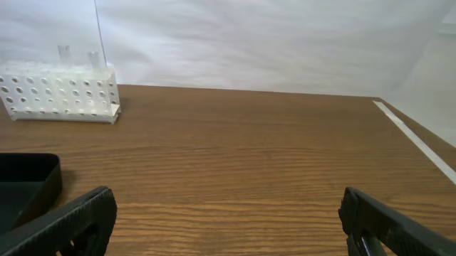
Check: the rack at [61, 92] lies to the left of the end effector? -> Yes
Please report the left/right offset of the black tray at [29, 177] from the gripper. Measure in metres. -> left by 0.268
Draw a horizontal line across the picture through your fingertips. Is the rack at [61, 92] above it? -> Yes
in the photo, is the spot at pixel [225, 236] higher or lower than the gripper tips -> Lower
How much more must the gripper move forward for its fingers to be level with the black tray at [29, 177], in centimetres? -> 13.1
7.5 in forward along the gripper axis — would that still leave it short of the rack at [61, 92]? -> Yes
